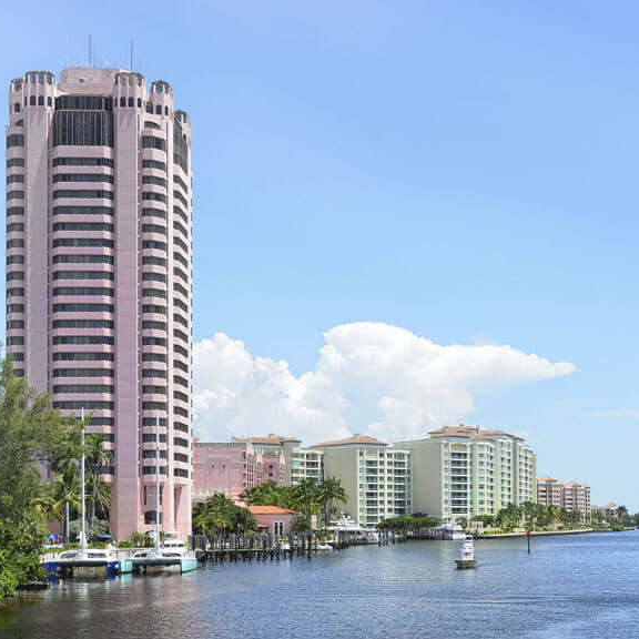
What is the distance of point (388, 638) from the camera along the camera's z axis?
251ft

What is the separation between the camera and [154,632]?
7683 centimetres

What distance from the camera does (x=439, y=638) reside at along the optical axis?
76376 millimetres

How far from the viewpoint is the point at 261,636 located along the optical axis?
7733 cm

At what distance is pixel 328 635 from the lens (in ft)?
256

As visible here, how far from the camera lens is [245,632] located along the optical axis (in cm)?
7912
